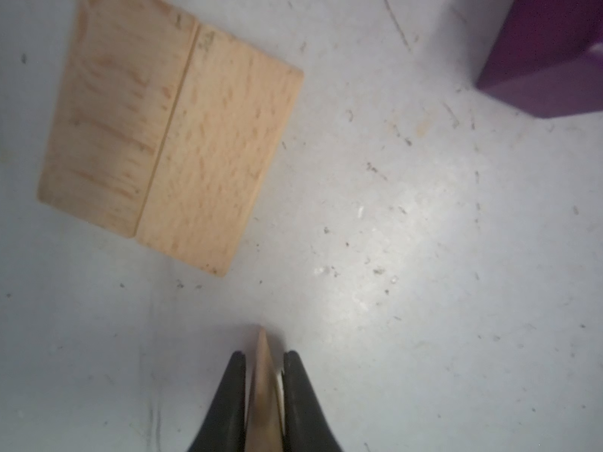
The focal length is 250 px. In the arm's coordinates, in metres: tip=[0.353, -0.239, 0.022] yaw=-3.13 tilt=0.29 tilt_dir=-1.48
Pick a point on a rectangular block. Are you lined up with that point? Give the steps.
Rectangular block: pixel (238, 93)
Going straight down, the gripper lands at: (267, 366)
Offset right in the image ≈ -0.007 m
Offset up in the image ≈ 0.086 m
Image right, in the arm's axes = (cos(yaw), sin(yaw)) = (cos(-3.13), sin(-3.13)) = (-1.000, -0.012)
Image up, in the arm's axes = (-sin(yaw), cos(yaw)) = (0.012, -1.000)
Move = offset right · image right + offset up · image up = -0.007 · (-1.000, -0.012) + 0.086 · (0.012, -1.000) = (0.008, -0.086) m
New position = tip + move = (0.353, -0.239) + (0.008, -0.086) = (0.361, -0.325) m
Distance to move = √(0.008² + (-0.086)²) = 0.086 m
Lined up (within 0.02 m)? 0.086 ≥ 0.02, so no
